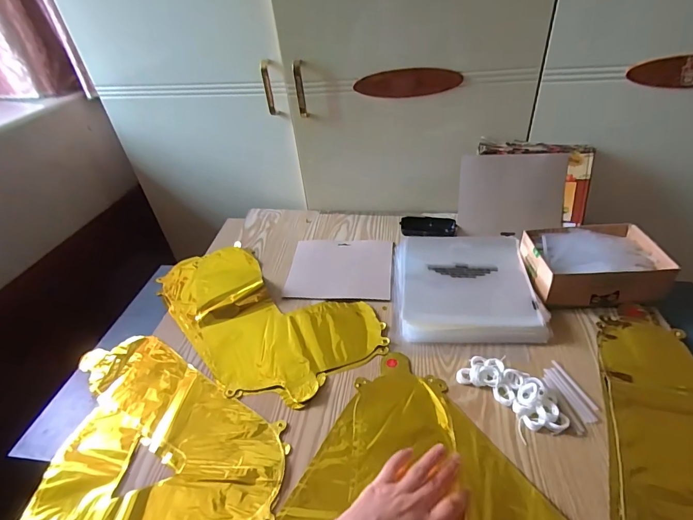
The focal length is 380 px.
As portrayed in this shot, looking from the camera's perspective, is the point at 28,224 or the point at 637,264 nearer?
the point at 637,264

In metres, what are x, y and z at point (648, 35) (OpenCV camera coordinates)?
(0.615, -0.456, 0.780)

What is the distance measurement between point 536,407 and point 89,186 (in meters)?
1.25

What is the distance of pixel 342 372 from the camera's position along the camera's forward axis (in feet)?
1.82

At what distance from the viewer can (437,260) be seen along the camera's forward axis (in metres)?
0.70

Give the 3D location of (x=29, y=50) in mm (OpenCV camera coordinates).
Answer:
(-840, -555, 1015)

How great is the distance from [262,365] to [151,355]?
186mm

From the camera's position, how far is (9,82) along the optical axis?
3.494 ft

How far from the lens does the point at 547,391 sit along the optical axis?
49.7 cm

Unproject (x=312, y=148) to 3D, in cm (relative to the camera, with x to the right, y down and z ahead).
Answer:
(-7.5, -24.7, 84.5)

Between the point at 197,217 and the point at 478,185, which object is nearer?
the point at 478,185

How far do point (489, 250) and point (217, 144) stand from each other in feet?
3.11

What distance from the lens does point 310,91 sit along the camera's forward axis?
2.475ft

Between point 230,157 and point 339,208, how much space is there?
569mm

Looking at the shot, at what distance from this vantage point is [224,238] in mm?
870

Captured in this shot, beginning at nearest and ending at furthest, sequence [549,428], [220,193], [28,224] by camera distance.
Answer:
[549,428]
[28,224]
[220,193]

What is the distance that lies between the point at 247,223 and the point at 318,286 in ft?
0.96

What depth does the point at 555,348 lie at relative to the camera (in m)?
0.56

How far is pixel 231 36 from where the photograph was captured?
127.5 centimetres

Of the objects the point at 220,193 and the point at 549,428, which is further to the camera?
the point at 220,193

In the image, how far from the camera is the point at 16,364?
0.77m

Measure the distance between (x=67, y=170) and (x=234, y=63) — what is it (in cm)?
65.6

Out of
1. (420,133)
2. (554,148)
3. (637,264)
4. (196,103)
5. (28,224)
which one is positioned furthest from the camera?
(196,103)
